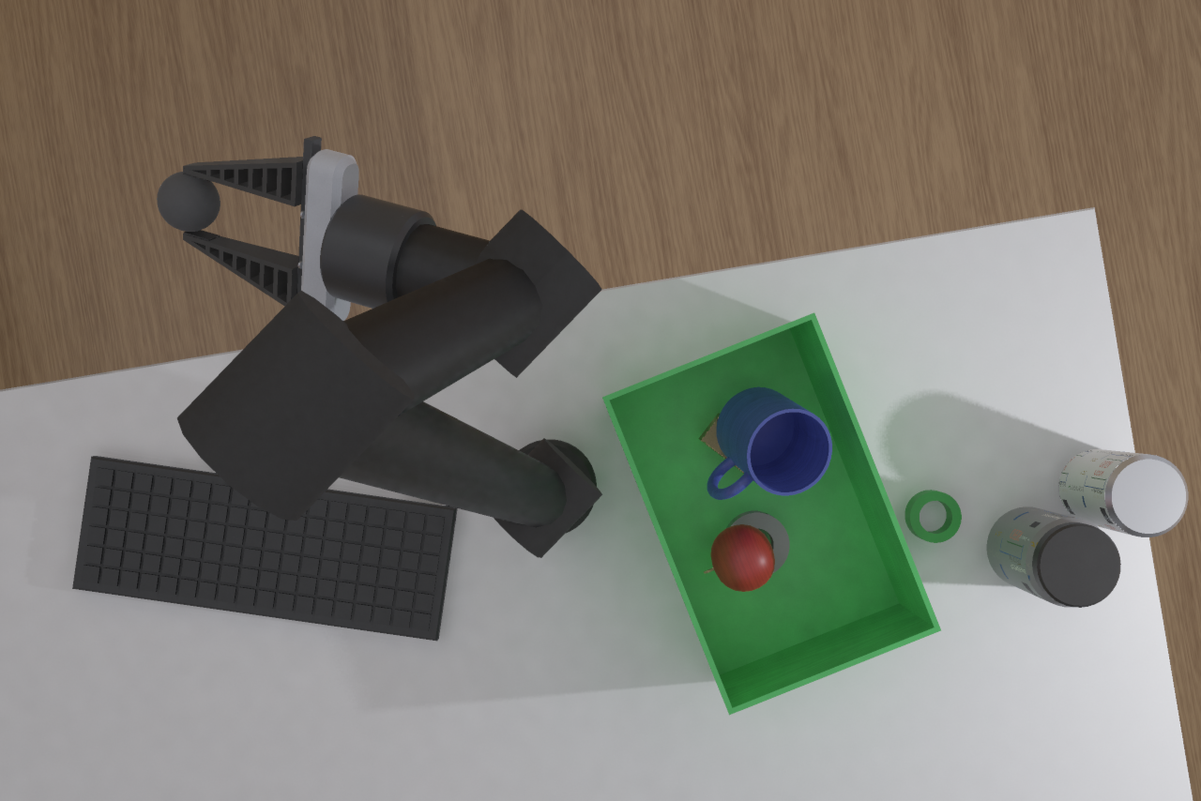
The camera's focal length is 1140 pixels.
Query: Which one's nearer, the point at 46,9 or the can at 1124,491?
Result: the can at 1124,491
Query: From where this photo was taken, how far away is the jar at 1054,556?
Result: 986 mm
Query: Is it the point at 267,21 or the point at 784,626 that's farther from the camera?
Result: the point at 267,21
Query: What's the 3D distance the can at 1124,491 to the jar at 1054,556?
Result: 90 mm
Query: Depth reading at the mug at 776,446?
Result: 1076 mm
Query: The point at 806,326 from the mug at 776,446, distance?
Result: 123 mm
Query: Estimate depth: the point at 31,309.
Result: 2002 mm
